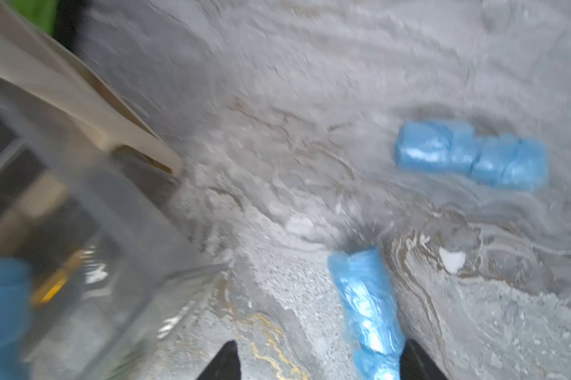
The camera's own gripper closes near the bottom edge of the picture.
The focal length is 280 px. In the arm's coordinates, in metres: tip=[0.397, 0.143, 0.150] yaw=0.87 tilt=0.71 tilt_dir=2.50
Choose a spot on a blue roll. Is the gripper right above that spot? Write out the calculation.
Blue roll: at (371, 325)
Where the gripper would land: (332, 307)
Error right in the picture ≈ 0.028 m
Error up in the picture ≈ -0.007 m
Picture right, in the arm's axes = (cos(yaw), sin(yaw)) = (cos(0.87), sin(0.87)) = (0.645, 0.764)
Picture up, in the arm's axes = (-sin(yaw), cos(yaw)) = (-0.764, 0.645)
Move = error right × picture right + error up × picture up = 0.028 × (0.645, 0.764) + (-0.007) × (-0.764, 0.645) = (0.023, 0.017) m
Target = tip + move = (0.397, 0.143) + (0.023, 0.017) = (0.420, 0.160) m
Distance to move = √(0.023² + 0.017²) = 0.029 m
Lined up (within 0.02 m)? 0.029 ≥ 0.02, so no
